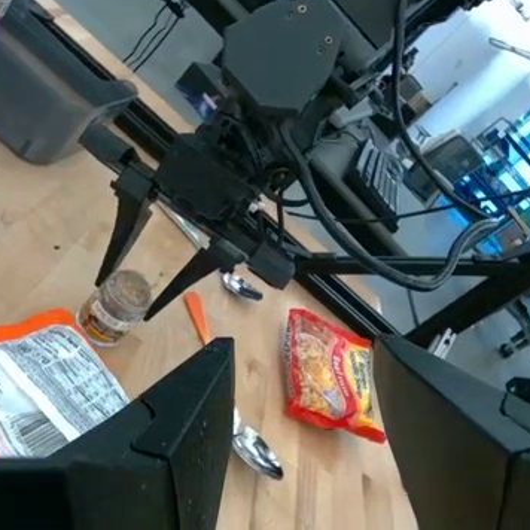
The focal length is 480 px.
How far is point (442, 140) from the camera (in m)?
4.642
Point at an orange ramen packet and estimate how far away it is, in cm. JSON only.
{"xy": [6, 389], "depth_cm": 27.0}
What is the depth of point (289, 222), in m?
0.786
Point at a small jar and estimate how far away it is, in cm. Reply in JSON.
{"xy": [112, 311], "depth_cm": 35.0}
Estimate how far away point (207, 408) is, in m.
0.075
